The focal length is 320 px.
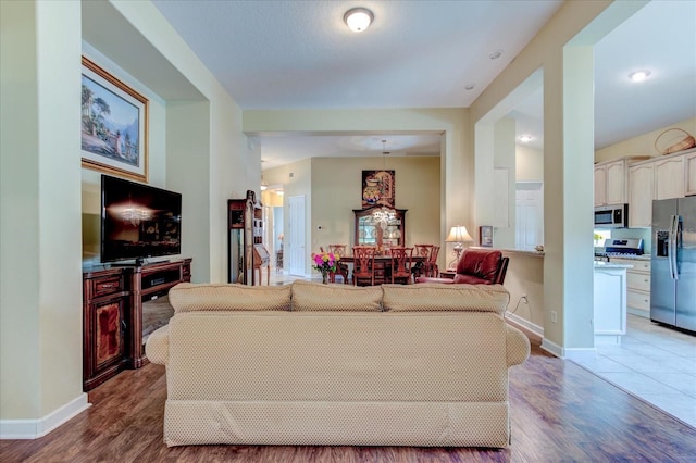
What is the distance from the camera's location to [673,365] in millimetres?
2863

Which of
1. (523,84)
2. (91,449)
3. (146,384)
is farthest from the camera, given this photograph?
(523,84)

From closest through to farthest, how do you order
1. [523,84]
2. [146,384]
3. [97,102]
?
[146,384] < [97,102] < [523,84]

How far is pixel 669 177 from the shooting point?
4418 mm

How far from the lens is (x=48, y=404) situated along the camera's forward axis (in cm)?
191

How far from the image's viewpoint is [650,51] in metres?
3.45

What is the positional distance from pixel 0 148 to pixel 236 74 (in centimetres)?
285

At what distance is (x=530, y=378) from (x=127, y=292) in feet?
11.2

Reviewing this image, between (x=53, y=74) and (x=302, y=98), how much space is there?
3.34 m

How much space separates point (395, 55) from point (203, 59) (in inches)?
89.3

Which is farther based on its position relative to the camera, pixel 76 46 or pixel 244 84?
pixel 244 84

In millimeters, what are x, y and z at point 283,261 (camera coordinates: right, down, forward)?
(-1936, 895, 9570)

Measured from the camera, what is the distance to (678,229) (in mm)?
3941

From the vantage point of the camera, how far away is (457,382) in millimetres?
1706

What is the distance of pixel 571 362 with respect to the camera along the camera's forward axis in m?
2.87

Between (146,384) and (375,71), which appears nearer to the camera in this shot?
(146,384)

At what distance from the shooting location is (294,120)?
17.5 ft

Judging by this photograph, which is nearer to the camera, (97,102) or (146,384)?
(146,384)

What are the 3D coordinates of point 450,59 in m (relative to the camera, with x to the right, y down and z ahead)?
(1.23, -2.06, 3.83)

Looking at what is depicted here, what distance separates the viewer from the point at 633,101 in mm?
4387

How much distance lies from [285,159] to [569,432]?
8010mm

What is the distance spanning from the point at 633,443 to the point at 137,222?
12.7 feet

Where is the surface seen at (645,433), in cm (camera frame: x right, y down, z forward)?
(173, 118, 186)
